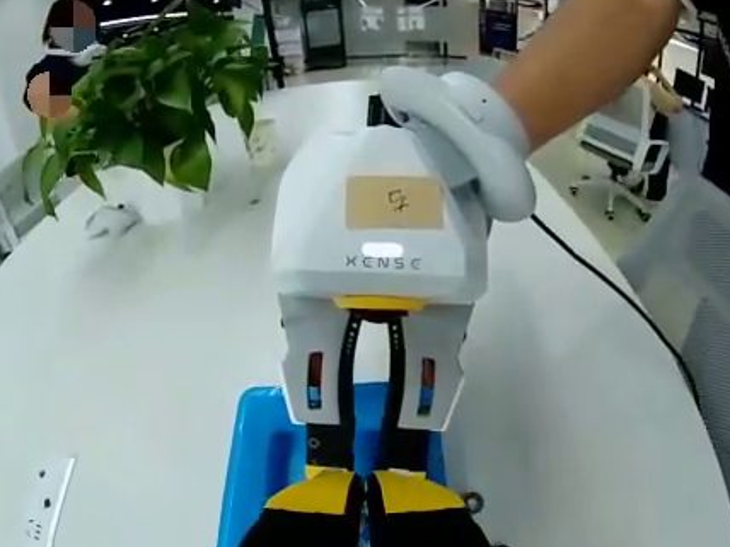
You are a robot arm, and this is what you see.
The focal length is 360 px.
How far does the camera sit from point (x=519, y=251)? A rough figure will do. 397 mm
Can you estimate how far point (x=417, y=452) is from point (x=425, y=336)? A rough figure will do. 56 mm
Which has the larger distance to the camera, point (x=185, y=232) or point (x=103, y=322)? point (x=185, y=232)
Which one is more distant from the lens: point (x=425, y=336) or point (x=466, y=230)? point (x=425, y=336)
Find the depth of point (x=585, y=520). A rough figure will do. 165 mm
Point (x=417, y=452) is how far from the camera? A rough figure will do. 152 mm
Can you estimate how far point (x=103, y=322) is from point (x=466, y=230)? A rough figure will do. 426 mm
